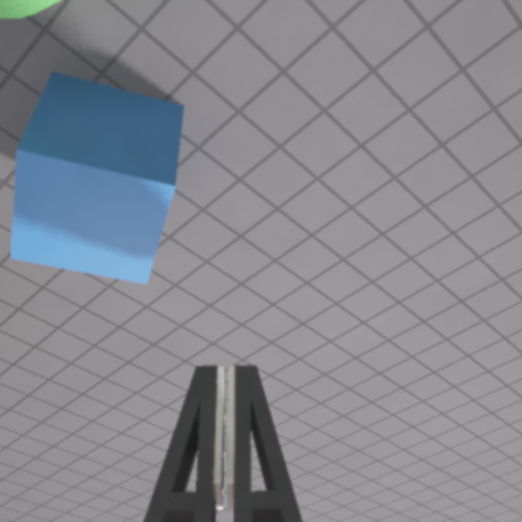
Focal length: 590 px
1. Should the hand be moved left or right to match up with the spot at (161, 147)?
left
2. remaining fingertip advance to the block in centimetres?
2.8
3. I need to center on the block. Shift left or right?
left
4. fingertips to the spot at (161, 147), forward component along the gripper's pointing direction only in centimetres?
3.9
